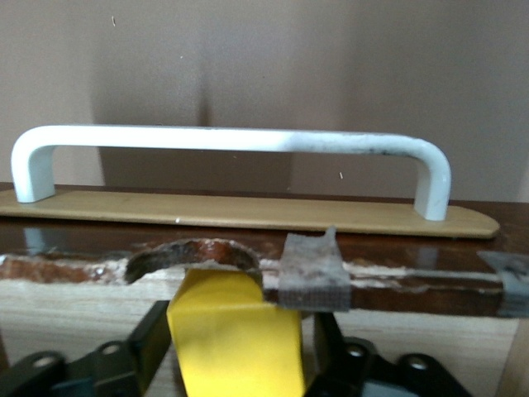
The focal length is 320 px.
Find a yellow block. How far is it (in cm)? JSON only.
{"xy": [237, 342], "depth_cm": 12.3}
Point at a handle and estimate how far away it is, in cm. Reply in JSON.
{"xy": [34, 148], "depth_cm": 12.3}
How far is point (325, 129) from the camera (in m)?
0.259
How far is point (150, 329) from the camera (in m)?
0.127
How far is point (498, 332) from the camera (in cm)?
17.1
